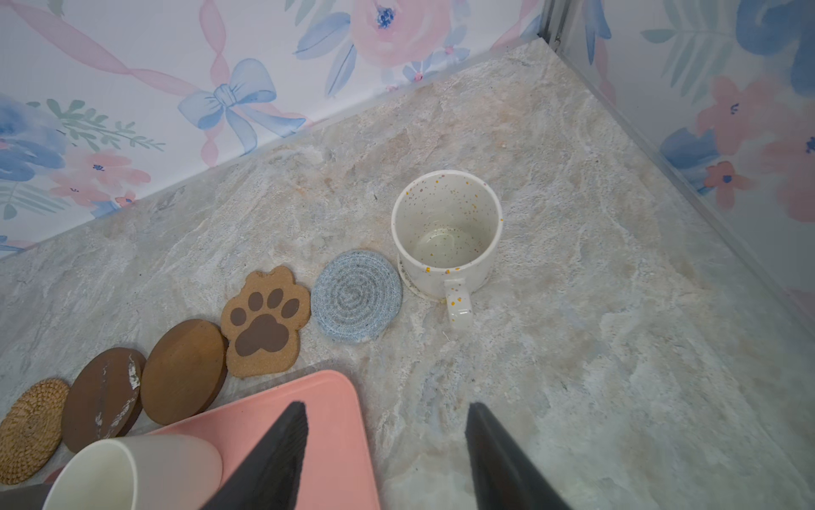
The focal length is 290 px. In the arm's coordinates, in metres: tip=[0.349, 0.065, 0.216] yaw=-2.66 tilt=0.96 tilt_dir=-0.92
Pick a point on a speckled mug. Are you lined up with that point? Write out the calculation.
Speckled mug: pixel (445, 230)
Going straight down, the gripper lands at: (432, 412)
Gap right in the image ~ 0.029 m
Gap up in the image ~ 0.171 m
Image right, in the arm's axes = (cos(yaw), sin(yaw)) = (cos(-2.66), sin(-2.66)) = (-0.886, -0.463)
Image up, in the arm's axes = (-sin(yaw), cos(yaw)) = (0.463, -0.886)
Move = gap right * image right + gap up * image up = 0.029 * (-0.886, -0.463) + 0.171 * (0.463, -0.886) = (0.053, -0.165) m
New position = tip + move = (0.349, 0.065) + (0.053, -0.165) = (0.402, -0.100) m
Length of the move = sqrt(0.053**2 + (-0.165)**2) = 0.173 m
Lined up (within 0.02 m)? 0.173 >= 0.02, so no
